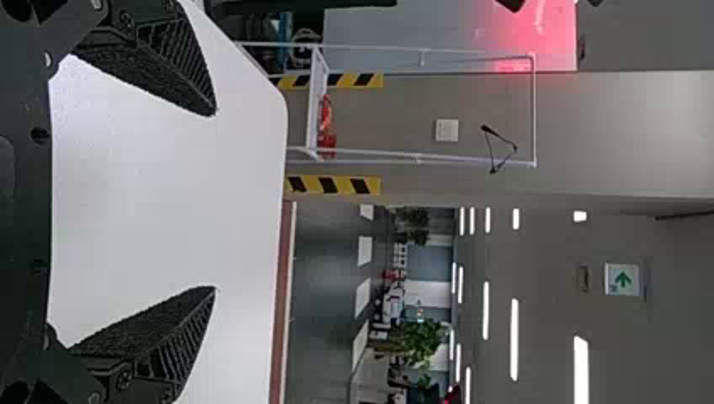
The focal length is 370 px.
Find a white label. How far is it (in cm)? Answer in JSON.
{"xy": [620, 273], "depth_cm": 265.6}
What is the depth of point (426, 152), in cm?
204.3
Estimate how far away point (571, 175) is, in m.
1.901
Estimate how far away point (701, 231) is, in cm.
216.6
